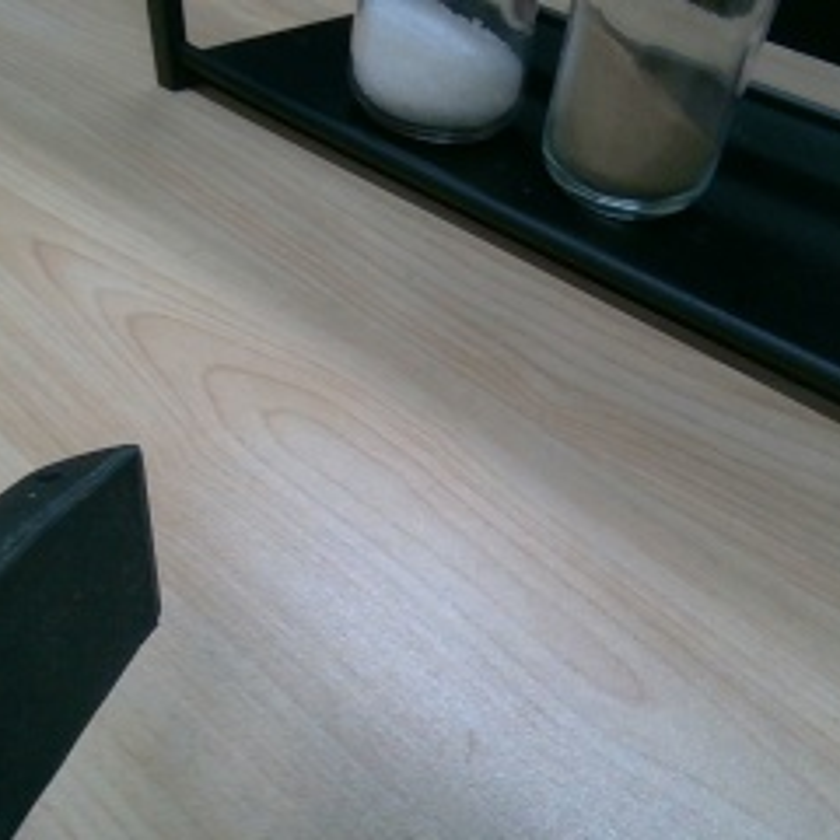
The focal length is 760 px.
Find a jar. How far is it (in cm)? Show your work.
Pixel: (439, 50)
Endpoints: (351, 71), (523, 71)
Apparent size = 523 - 351 = 172 px
Real size: about 6.1 cm
Distance from the camera = focal length * real size / apparent size = 760 * 6.1 / 172 = 27.0 cm
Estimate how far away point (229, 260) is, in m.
0.225
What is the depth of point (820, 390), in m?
0.212
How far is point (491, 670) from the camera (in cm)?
14.2
